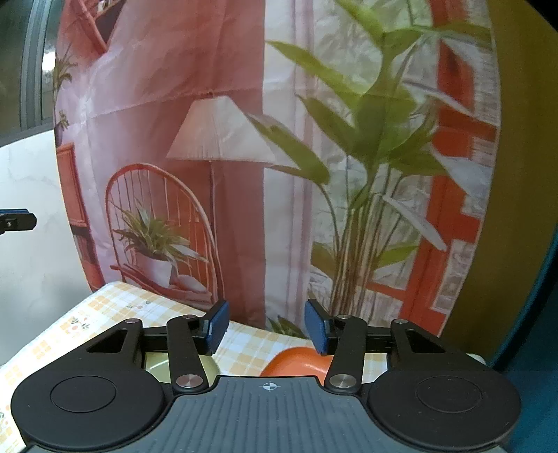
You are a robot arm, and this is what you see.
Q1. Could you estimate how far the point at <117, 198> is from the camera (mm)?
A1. The estimated depth of the point at <117, 198> from the camera is 636 mm.

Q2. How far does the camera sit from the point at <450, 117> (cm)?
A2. The point at <450, 117> sits 29.0 cm from the camera.

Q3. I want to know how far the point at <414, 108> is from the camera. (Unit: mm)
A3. The depth of the point at <414, 108> is 309 mm.

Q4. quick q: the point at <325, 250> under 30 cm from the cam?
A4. no

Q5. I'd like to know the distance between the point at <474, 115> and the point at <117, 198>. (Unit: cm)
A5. The Euclidean distance from the point at <474, 115> to the point at <117, 198> measures 82.5 cm.

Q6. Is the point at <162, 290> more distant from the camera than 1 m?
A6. no

